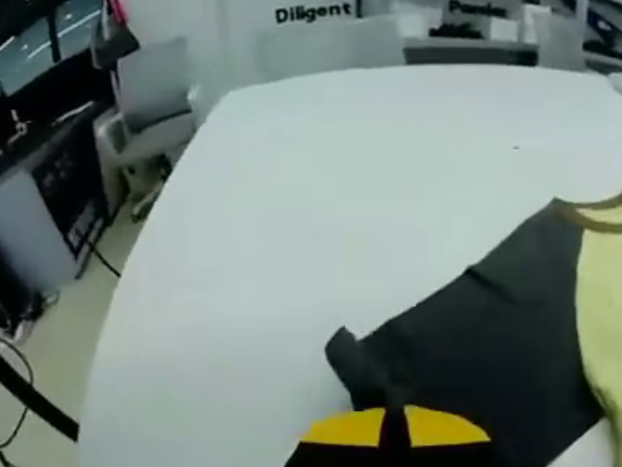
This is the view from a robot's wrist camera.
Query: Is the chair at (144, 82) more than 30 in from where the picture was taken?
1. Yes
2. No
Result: 1.
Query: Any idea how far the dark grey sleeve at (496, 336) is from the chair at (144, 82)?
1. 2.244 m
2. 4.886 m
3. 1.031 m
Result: 1.
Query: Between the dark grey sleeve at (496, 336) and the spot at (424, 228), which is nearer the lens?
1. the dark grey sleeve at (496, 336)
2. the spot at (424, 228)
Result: 1.
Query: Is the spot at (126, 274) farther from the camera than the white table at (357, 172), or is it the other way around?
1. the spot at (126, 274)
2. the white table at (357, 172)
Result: 2.
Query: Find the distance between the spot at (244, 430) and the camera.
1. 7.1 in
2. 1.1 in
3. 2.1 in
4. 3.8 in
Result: 1.
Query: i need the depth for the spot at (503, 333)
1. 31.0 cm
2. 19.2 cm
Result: 2.
